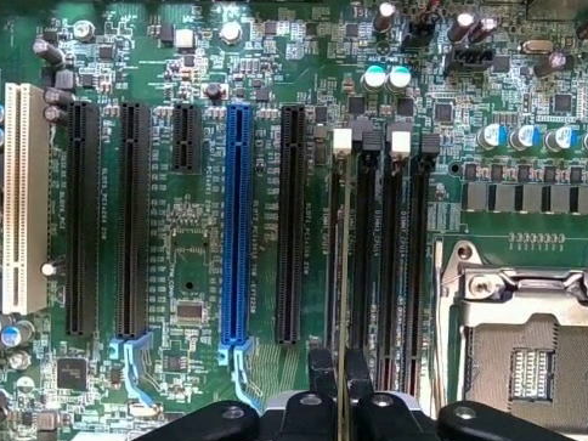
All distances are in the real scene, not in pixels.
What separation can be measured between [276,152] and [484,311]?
99 millimetres

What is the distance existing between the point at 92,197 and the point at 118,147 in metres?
0.022

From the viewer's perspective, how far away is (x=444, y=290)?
181mm

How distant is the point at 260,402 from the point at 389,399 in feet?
0.286

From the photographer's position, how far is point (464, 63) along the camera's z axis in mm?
175

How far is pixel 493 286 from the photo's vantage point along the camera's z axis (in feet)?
0.587

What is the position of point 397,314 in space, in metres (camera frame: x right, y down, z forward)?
(0.040, 0.036, 0.183)

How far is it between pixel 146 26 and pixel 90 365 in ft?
0.447

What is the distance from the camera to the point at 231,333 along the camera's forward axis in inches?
7.06

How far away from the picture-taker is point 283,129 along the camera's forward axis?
0.180 metres

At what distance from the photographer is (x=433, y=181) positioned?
184mm

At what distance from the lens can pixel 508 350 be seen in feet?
0.596

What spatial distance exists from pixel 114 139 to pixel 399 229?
11.6cm

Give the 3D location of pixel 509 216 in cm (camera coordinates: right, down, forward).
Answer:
(8.3, -0.1, 18.4)

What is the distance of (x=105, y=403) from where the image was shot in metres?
0.190

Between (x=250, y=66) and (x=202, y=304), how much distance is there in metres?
0.095

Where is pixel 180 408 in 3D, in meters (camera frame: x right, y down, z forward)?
(-0.045, 0.075, 0.189)

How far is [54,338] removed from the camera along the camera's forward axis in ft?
0.626
